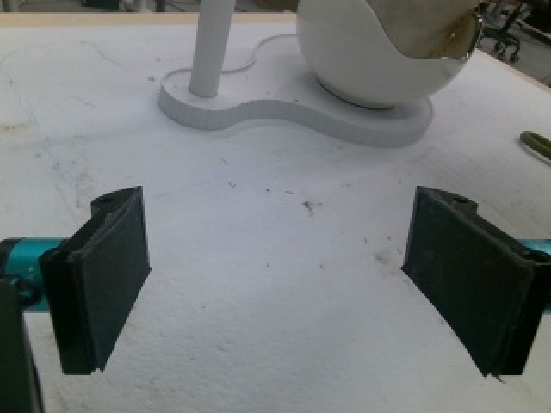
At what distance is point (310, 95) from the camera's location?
0.984 ft

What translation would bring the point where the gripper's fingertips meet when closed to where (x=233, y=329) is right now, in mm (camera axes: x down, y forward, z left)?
(45, 45, 18)

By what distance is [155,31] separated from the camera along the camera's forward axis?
338 mm

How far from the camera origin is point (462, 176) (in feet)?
1.005

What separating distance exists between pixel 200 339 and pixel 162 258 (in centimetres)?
4.3

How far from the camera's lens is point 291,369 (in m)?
0.154

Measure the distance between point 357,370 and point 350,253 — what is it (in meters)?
0.066

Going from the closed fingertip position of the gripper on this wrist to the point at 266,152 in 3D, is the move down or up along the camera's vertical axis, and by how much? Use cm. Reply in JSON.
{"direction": "up", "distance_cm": 4.4}

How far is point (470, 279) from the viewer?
0.281 ft

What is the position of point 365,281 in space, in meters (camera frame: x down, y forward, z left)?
(0.039, 0.200, -0.047)

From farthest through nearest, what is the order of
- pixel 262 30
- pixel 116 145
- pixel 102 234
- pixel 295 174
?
pixel 262 30 > pixel 295 174 > pixel 116 145 > pixel 102 234

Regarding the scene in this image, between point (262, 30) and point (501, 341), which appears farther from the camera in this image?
point (262, 30)

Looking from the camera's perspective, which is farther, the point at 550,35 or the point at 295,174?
the point at 550,35

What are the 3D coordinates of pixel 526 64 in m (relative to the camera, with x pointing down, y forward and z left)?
(-1.151, 3.181, -2.018)

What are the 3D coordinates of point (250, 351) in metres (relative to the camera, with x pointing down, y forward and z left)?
(0.060, 0.154, 0.011)

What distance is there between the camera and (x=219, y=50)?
237 mm

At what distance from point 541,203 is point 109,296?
339mm

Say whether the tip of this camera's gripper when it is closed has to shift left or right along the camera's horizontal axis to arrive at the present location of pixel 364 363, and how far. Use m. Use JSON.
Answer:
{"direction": "right", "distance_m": 0.038}

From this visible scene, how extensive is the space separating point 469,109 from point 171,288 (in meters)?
0.382

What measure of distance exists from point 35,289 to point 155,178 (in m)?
0.142

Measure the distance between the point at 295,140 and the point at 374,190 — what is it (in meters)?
0.066

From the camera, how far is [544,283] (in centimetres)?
7.1

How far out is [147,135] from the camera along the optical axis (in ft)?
0.758

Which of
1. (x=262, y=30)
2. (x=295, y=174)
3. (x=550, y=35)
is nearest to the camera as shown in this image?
(x=295, y=174)

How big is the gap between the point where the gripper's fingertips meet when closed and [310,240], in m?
0.098

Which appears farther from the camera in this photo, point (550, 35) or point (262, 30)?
point (550, 35)

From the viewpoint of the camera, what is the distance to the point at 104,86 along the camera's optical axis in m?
0.254
